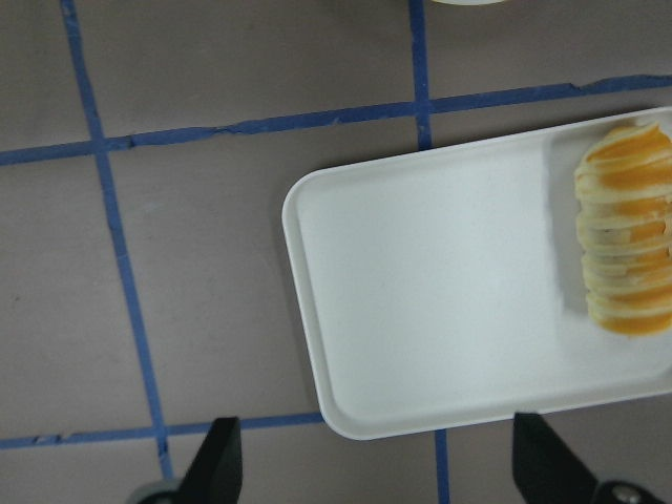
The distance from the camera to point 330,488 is forty-three centimetres.
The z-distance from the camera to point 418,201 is thirty-six centimetres.
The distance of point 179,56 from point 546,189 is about twenty-eight centimetres.
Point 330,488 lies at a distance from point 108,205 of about thirty centimetres.
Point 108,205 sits thirty-seven centimetres from the camera.
